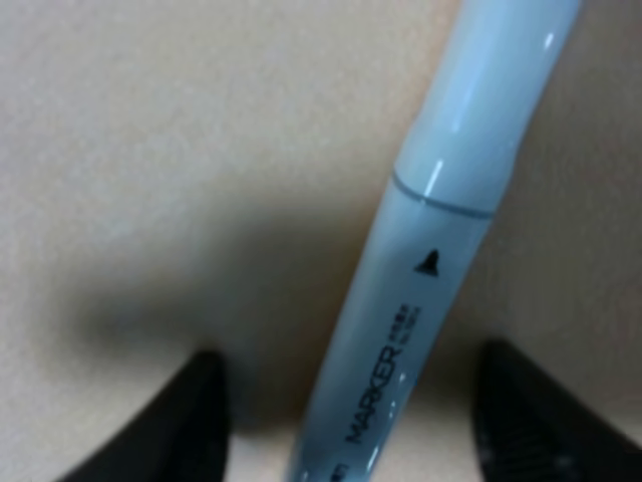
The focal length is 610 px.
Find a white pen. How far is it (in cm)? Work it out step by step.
Location: (453, 168)
Opposite edges: (377, 216), (473, 256)
Apparent size = sqrt((473 - 377)^2 + (256 - 216)^2) = 104 px
True size ≈ 1.5 cm
Depth = focal length * true size / apparent size = 610 * 1.5 / 104 = 8.8 cm
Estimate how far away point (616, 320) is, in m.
0.109
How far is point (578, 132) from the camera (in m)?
0.094
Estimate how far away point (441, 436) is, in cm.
12.0
